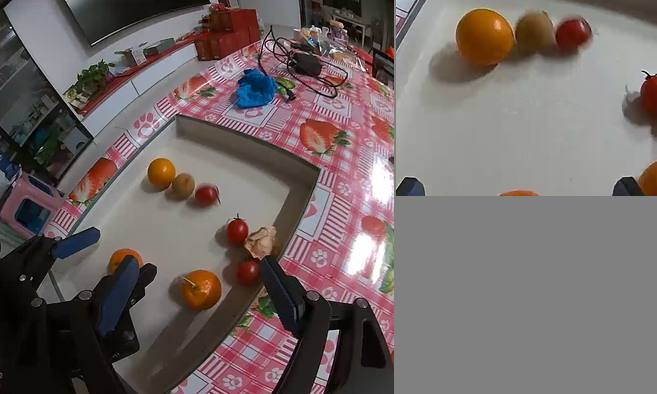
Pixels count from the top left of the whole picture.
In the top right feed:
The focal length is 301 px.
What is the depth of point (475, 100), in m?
0.179
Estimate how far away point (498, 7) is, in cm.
22.1
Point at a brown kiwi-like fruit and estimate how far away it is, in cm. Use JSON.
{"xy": [535, 31], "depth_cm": 18.5}
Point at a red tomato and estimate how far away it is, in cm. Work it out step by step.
Position in the image: (573, 33)
Opposite edges: (560, 21), (581, 47)
Apparent size = sqrt((581 - 560)^2 + (47 - 21)^2) = 33 px
Real size: about 2.2 cm
Distance from the camera = focal length * real size / apparent size = 301 * 2.2 / 33 = 20.1 cm
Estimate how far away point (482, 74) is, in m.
0.189
